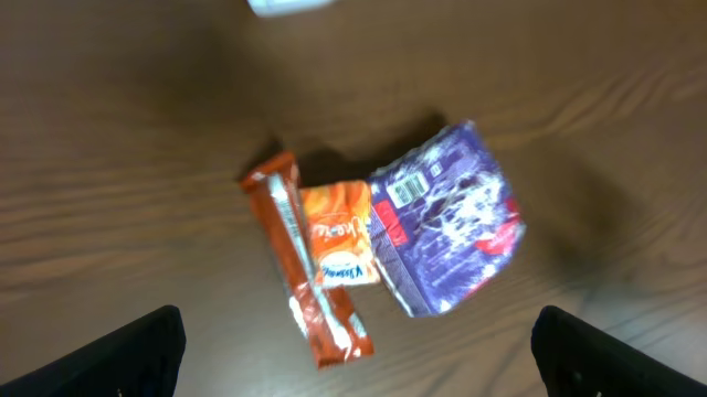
What's the grasp width for the orange Kleenex tissue pack @ (x=335, y=203)? A rough figure will do.
=> 4 centimeters.
how far apart the narrow orange-red foil snack packet @ (x=327, y=319) and the printed black barcode @ (x=405, y=191)
A rough figure will do.
=> 12 centimeters.
What is the real-world size of the orange Kleenex tissue pack @ (x=335, y=203) at its longest? A rough figure will do.
=> 7 centimeters.
